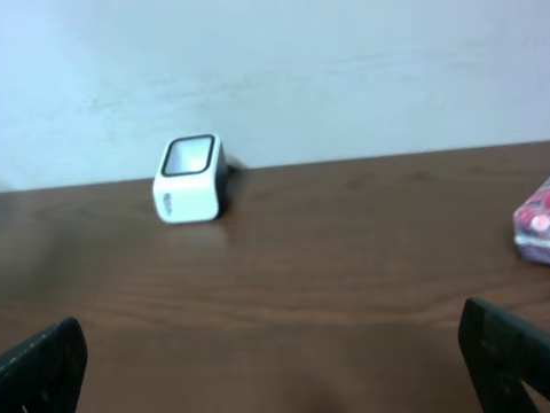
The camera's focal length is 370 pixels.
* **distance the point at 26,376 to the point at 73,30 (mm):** 637
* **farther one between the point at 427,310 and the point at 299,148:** point at 299,148
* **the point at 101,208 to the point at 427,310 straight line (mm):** 508
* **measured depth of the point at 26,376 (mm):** 69
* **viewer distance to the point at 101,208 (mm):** 600
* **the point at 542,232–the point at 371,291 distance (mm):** 151
